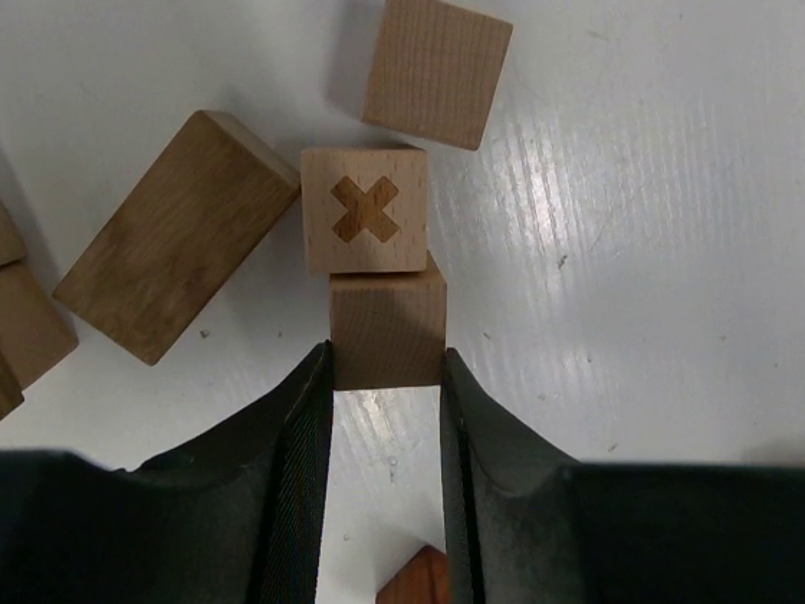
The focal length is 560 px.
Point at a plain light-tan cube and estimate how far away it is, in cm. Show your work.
Pixel: (387, 328)
Edges: (331, 326), (446, 318)
Size in pixels = sqrt((446 - 331)^2 + (326 - 318)^2) = 115 px
True size: about 2.9 cm
Depth = focal length * true size / size in pixels = 560 * 2.9 / 115 = 14.1 cm
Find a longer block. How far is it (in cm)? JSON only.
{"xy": [176, 235], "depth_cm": 13.3}
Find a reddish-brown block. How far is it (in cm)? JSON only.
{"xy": [416, 597], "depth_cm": 18.7}
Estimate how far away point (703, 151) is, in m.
0.169
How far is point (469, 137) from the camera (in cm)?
13.3
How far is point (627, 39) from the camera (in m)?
0.157
